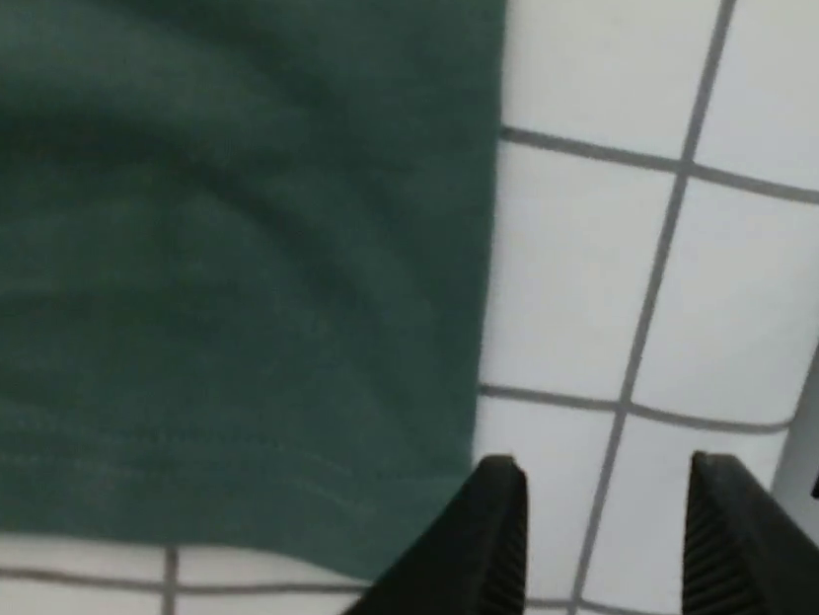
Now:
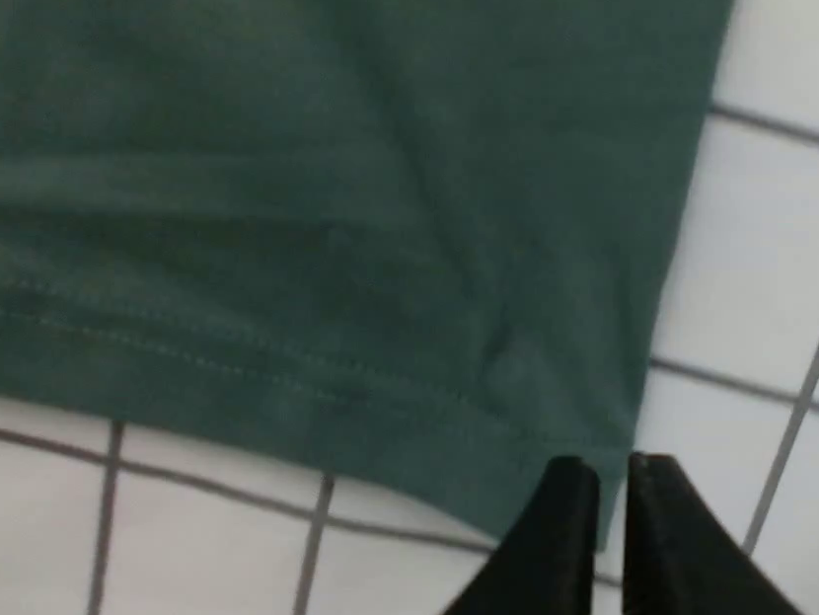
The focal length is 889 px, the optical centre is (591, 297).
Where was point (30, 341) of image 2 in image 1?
out of view
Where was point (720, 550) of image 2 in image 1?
on the gripper
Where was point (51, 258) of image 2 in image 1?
out of view
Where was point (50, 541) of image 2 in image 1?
out of view
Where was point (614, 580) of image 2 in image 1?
hidden
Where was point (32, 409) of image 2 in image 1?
out of view
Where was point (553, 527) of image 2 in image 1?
on the gripper
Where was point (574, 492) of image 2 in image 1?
on the gripper
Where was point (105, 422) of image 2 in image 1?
out of view
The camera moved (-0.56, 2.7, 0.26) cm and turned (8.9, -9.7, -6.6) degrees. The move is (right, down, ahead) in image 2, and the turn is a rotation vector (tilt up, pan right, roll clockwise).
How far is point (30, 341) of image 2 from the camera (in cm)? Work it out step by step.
Same point in image 1: out of view, so can't triangulate
Estimated depth ≈ 15.7 cm
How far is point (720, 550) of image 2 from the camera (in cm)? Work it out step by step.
Same point in image 1: it moves with the camera, so can't triangulate
Estimated depth ≈ 8.9 cm
